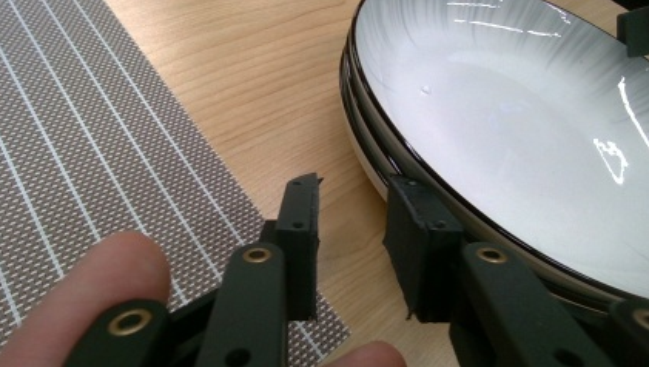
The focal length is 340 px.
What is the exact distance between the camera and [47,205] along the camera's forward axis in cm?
11.2

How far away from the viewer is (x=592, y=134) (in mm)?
178

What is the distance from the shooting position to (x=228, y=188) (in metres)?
0.133

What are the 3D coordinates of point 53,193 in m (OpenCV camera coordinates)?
(-0.094, 0.003, 0.115)

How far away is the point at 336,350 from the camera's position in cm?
11.0

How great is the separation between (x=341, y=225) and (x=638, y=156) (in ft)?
0.525

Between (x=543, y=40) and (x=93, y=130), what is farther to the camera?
(x=543, y=40)

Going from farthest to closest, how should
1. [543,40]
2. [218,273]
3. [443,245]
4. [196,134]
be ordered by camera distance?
[543,40], [196,134], [218,273], [443,245]

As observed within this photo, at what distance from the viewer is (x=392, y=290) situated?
0.127 meters

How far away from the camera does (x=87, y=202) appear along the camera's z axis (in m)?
0.116

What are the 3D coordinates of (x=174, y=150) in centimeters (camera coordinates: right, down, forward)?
(-6.1, -1.4, 13.6)

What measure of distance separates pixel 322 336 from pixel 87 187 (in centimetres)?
9.9

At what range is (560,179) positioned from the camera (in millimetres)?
159

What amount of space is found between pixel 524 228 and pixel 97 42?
0.206 metres

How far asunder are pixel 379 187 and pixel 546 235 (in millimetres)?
74

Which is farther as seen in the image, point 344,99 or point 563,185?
point 563,185

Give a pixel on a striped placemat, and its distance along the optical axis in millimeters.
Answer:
[82, 138], 129 millimeters

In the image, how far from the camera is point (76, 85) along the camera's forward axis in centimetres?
14.2
